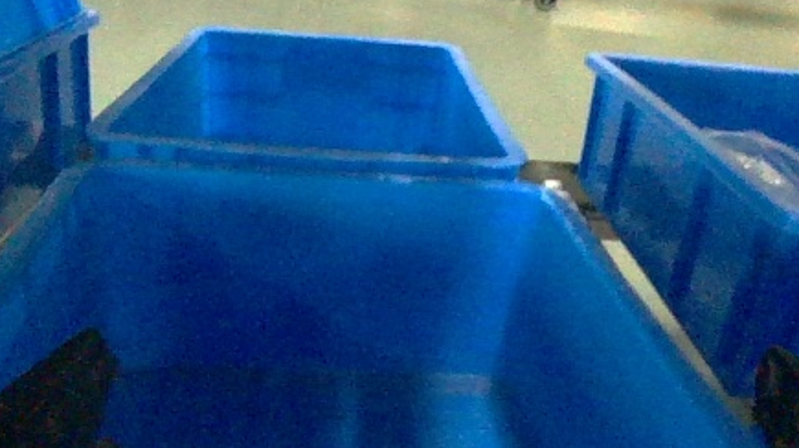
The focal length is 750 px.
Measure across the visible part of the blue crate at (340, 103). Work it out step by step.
Physical span ~ 31.4 cm
Opposite edges: (129, 91), (496, 112)
Span in pixels = sqrt((496 - 129)**2 + (112 - 91)**2) = 368 px
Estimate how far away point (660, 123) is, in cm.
70.0
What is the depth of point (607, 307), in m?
0.387
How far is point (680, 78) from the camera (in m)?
0.895
